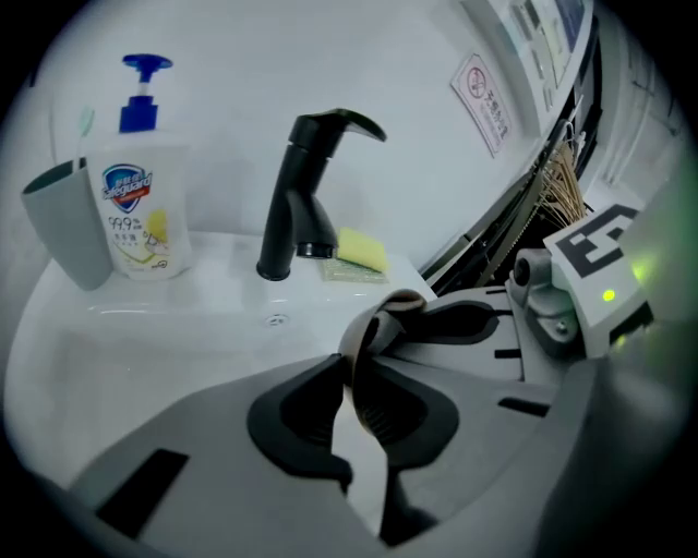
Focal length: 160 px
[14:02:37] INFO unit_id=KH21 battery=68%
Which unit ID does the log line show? KH21
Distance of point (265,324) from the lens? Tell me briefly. Around 19.1 centimetres.
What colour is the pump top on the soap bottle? Blue
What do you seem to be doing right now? I seem to be holding a thin, curved item over the sink, perhaps to wash it or put it down.
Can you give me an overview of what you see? My gripper is over a white sink with a black tap, holding a thin, curved grey-brown item. A Safeguard soap bottle and a grey cup with a toothbrush stand on the left of the sink, and a yellow sponge lies beside the tap. On the right there is a sign on the wall and a bundle of straw-like bristles.
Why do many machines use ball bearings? Ball bearings reduce friction between moving parts so that they turn smoothly and wear more slowly.
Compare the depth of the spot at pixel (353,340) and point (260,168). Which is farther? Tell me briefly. Point (260,168), it's more distant.
